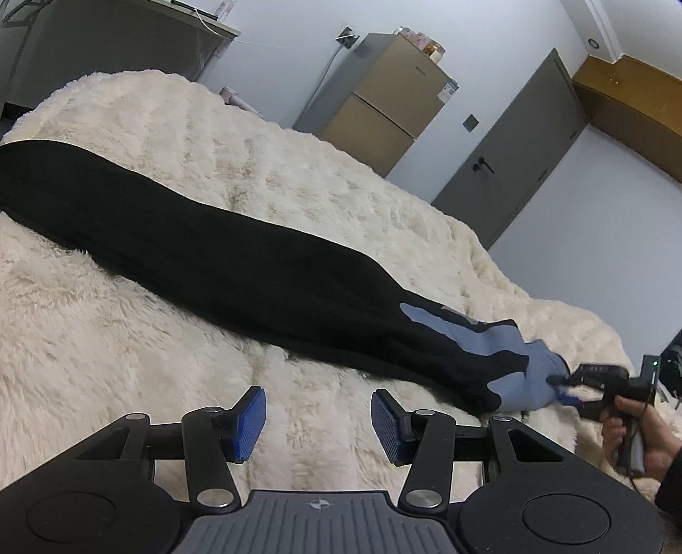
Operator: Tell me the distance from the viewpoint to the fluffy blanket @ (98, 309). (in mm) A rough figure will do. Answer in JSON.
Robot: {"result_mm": 156}
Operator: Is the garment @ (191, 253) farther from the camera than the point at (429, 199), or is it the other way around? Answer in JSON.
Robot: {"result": "point at (429, 199)"}
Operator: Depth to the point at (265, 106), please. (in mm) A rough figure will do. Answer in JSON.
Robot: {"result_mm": 1499}
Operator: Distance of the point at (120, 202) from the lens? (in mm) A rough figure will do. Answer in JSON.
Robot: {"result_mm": 217}
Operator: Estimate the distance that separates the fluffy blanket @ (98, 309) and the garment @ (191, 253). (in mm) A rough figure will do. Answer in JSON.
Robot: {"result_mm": 86}
